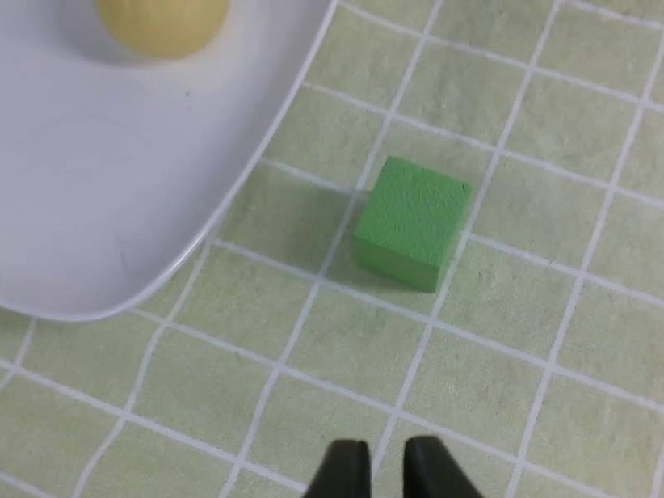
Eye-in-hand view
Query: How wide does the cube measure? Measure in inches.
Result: 1.4 inches
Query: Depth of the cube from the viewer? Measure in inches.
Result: 10.4 inches
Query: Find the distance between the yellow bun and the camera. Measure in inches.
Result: 11.6 inches
